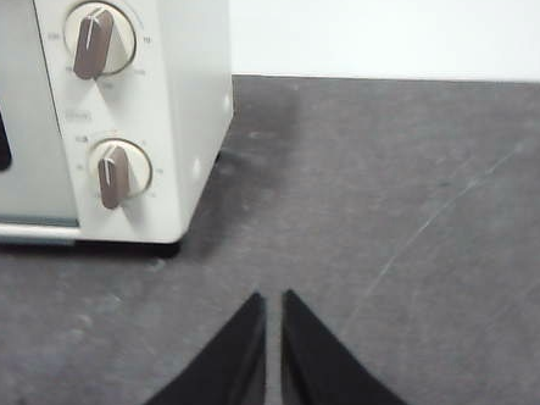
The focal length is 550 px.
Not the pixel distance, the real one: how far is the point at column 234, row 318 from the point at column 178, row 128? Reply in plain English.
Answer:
In the real scene, the point at column 234, row 318 and the point at column 178, row 128 are separated by 22 centimetres, point to point.
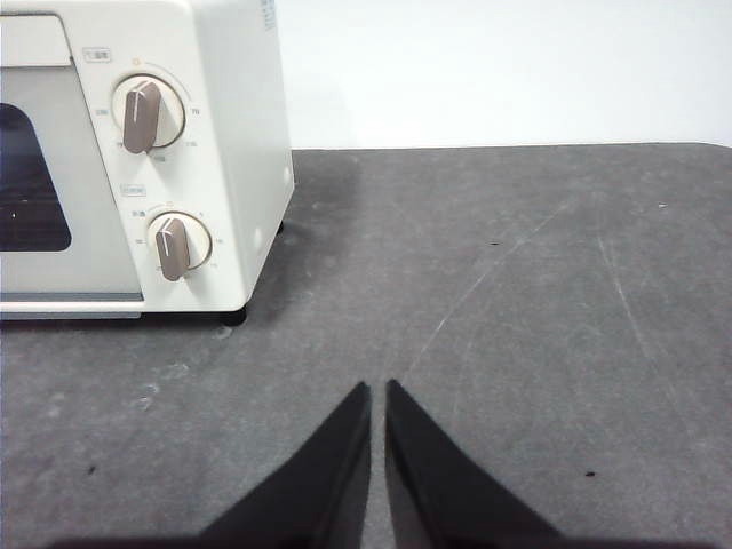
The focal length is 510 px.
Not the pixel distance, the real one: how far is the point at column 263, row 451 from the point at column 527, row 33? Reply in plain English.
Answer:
In the real scene, the point at column 263, row 451 and the point at column 527, row 33 are separated by 59 centimetres, point to point.
